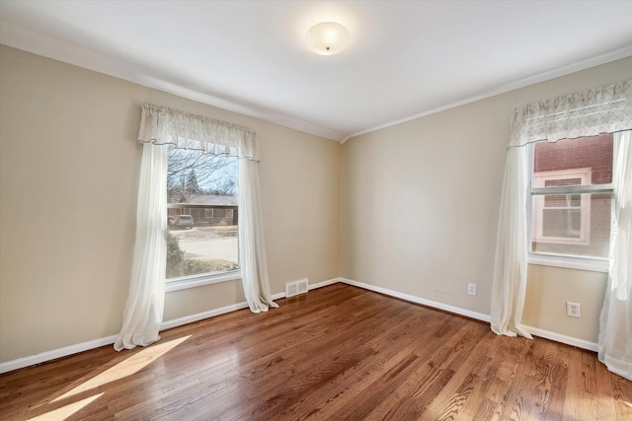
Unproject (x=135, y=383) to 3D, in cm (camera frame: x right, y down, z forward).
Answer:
(-129, 124, 181)

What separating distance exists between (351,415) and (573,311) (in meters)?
2.27

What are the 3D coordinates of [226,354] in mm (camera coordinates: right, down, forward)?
(-776, 1252, 2188)

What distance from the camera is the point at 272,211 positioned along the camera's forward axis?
3.50 meters

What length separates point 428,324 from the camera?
2.75 metres

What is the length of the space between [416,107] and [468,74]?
2.62ft

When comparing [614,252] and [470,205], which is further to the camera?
[470,205]

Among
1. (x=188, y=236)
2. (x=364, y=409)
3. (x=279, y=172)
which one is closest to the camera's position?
(x=364, y=409)

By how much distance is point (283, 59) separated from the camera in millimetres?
2172

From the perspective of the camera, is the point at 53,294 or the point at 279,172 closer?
the point at 53,294

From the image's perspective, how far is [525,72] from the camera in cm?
236

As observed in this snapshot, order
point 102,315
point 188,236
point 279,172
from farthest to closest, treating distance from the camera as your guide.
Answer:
point 279,172
point 188,236
point 102,315

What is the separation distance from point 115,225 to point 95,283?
0.53m

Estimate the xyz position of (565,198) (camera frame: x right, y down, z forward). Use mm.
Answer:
(2373, -113, 2398)

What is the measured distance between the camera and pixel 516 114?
2.52m

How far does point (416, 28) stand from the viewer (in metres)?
1.79

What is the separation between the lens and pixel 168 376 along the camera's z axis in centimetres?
189

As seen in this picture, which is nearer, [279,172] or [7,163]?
[7,163]

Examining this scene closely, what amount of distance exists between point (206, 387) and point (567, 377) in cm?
264

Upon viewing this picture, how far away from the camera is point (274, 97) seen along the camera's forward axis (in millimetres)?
2900

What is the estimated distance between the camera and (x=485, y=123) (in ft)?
9.19

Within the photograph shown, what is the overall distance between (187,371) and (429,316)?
2530 mm

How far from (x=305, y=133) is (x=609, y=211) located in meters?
3.41
